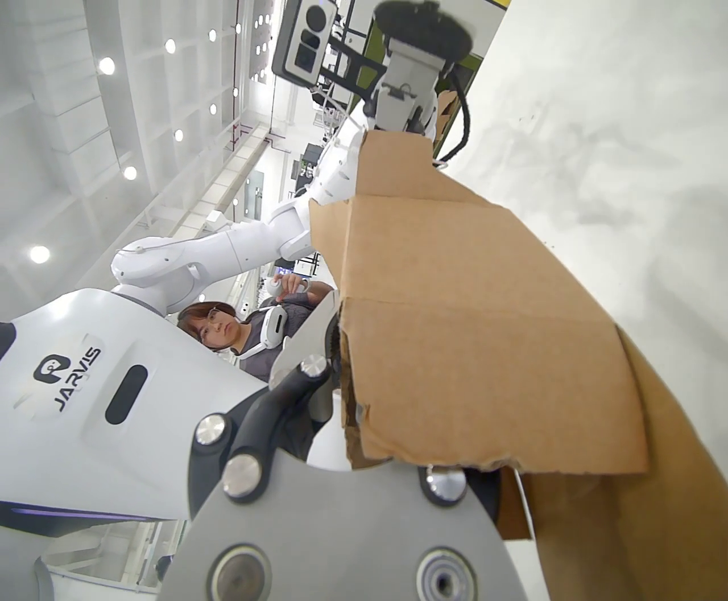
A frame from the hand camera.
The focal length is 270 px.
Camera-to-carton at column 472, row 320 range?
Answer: 7.1 cm
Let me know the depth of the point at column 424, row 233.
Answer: 10.4 cm
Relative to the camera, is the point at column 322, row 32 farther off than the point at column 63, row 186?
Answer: no
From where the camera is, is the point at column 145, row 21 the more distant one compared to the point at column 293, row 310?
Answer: yes
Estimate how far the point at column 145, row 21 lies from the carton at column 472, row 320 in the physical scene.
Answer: 638.6 cm
